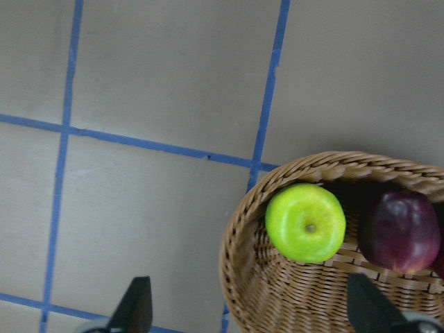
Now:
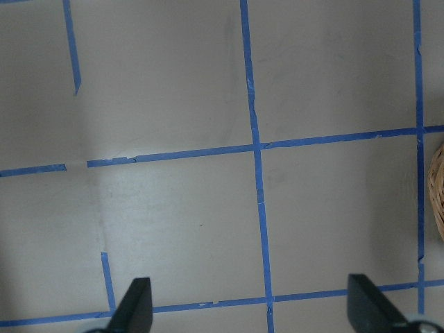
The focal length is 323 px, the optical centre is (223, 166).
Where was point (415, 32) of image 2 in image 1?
[274, 48]
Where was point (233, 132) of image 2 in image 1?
[43, 104]
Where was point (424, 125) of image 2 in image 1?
[261, 160]
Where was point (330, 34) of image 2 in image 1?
[175, 23]
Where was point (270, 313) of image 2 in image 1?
[43, 323]
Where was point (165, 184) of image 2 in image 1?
out of view
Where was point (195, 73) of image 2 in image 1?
[16, 25]
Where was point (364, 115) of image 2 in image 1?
[194, 129]
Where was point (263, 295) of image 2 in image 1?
[40, 299]
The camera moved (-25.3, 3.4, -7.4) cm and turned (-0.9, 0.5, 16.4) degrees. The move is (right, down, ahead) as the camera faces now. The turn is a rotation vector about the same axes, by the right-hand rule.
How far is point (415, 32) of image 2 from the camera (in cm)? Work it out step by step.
Match in image 1: (274, 48)
Lens distortion: small
Corrected for the turn = (274, 48) rotated by (0.9, -0.5, -16.4) degrees = (235, 33)
Disparity in x = 235 - 415 = -180 px
Pixels from centre = 235 - 223 = 12 px
Depth = (focal length · move right - pixels from centre · move ahead) / disparity = (323 · (-25.3) - 12 · (-7.4)) / (-180) = (-8171.9 - (-88.8)) / (-180) = -8083.1 / (-180) = 44.9 cm
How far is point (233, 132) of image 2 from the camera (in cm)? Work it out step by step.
Match in image 1: (43, 104)
Lens distortion: small
Corrected for the turn = (43, 104) rotated by (0.9, -0.5, -16.4) degrees = (28, 153)
Disparity in x = 28 - 233 = -205 px
Pixels from centre = 28 - 223 = -195 px
Depth = (focal length · move right - pixels from centre · move ahead) / disparity = (323 · (-25.3) - (-195) · (-7.4)) / (-205) = (-8171.9 - 1443) / (-205) = -9614.9 / (-205) = 46.9 cm
